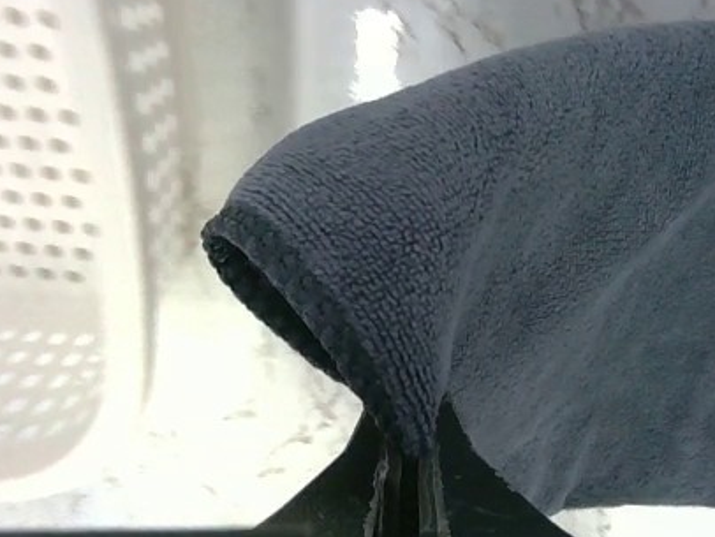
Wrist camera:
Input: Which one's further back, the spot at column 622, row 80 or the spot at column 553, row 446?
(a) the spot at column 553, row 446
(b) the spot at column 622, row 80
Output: (a) the spot at column 553, row 446
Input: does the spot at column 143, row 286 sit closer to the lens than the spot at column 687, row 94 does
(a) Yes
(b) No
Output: (b) No
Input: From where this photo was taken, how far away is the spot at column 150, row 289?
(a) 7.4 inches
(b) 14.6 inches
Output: (a) 7.4 inches
